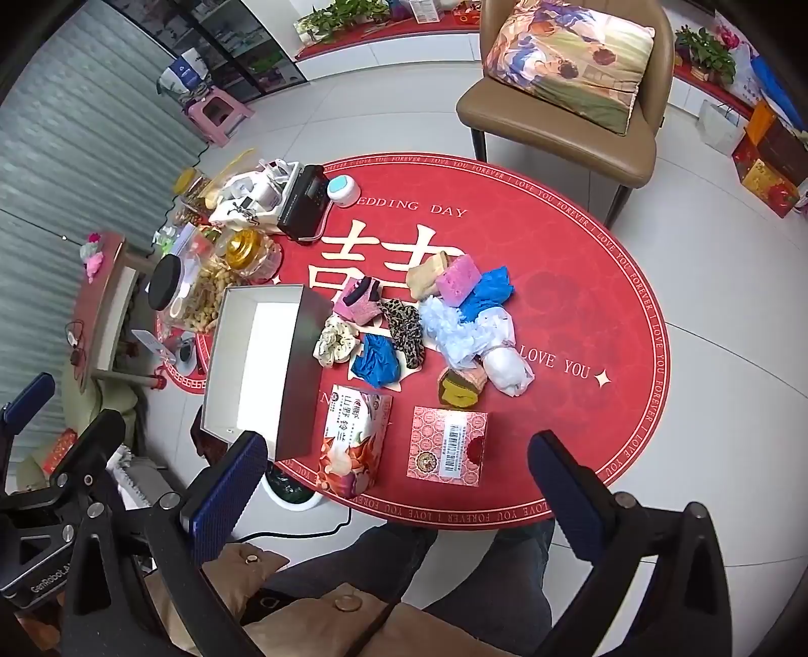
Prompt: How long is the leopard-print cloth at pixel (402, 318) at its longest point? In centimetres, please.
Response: Around 10.8 centimetres, longest side.

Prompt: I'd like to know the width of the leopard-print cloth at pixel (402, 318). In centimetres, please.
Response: 4.7 centimetres

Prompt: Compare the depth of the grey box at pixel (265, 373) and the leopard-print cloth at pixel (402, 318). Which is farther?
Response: The grey box is deeper.

